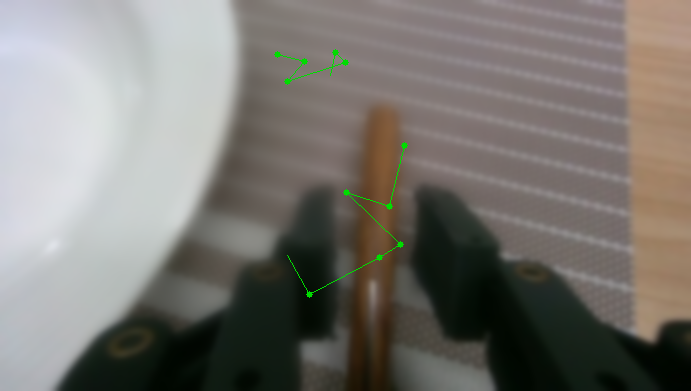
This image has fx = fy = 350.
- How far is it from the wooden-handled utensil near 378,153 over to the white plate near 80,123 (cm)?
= 10.7
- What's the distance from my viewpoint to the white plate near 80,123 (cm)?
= 12.4
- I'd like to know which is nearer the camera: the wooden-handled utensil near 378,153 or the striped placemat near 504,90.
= wooden-handled utensil
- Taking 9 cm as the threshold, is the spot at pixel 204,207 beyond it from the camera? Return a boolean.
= true
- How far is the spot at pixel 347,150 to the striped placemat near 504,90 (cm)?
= 6.5
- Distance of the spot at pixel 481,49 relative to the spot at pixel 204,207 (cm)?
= 12.3
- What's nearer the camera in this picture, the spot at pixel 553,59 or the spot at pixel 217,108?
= spot at pixel 217,108
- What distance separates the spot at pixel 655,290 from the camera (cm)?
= 10.5
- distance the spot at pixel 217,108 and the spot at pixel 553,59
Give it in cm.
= 13.0
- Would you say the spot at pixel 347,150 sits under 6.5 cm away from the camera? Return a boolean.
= false
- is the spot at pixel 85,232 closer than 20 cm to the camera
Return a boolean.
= true
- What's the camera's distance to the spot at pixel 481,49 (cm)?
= 14.3
